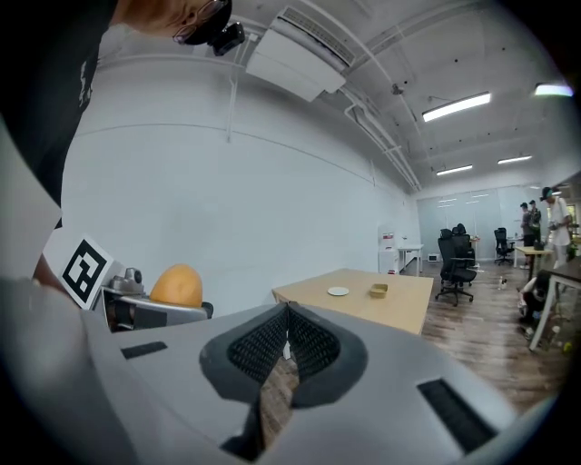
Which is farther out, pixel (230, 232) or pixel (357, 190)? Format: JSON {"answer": "pixel (357, 190)"}
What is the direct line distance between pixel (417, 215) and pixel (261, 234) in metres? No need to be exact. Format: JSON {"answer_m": 5.7}
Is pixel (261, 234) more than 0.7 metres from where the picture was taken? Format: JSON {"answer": true}
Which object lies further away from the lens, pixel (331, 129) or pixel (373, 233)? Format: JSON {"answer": "pixel (373, 233)"}
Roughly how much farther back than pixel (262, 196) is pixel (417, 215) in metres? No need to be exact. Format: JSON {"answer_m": 2.9}
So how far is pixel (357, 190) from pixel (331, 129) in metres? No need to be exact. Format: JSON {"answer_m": 1.0}
